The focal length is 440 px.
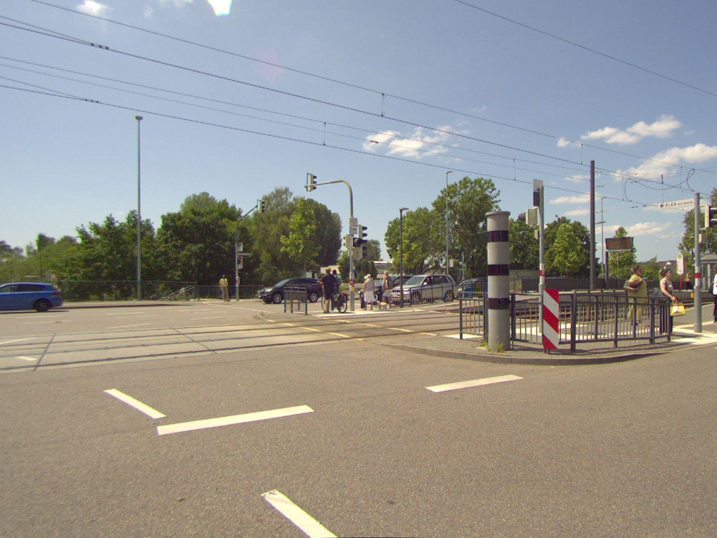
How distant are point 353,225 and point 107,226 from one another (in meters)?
45.5

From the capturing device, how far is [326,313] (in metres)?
15.7

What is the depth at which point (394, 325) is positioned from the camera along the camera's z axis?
1142 cm

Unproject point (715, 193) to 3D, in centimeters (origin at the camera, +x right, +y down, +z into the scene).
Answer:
(6372, -1295, 7615)

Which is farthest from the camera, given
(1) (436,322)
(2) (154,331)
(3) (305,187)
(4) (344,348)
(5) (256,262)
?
(5) (256,262)

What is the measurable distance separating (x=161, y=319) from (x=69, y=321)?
2.89m

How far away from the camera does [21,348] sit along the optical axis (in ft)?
27.5

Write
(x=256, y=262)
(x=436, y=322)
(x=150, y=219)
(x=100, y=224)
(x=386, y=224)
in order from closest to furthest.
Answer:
(x=436, y=322), (x=100, y=224), (x=150, y=219), (x=256, y=262), (x=386, y=224)

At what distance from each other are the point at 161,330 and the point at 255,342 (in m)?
3.48

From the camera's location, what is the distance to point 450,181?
6726cm

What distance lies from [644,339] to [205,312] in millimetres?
14184

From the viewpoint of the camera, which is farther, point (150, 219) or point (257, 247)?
point (257, 247)

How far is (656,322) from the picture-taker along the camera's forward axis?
9488 mm

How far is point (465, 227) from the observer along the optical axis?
64.8 m

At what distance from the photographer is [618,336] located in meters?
9.38

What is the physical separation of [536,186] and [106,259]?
52.2m

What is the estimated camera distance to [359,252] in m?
18.5

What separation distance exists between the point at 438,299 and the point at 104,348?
54.7 feet

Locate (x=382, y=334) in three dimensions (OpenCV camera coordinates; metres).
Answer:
(0.55, 1.41, 9.92)

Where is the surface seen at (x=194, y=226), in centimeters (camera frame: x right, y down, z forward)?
(-2132, -535, 5842)

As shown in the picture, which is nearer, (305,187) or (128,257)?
(305,187)

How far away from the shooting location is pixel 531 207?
35.8 ft
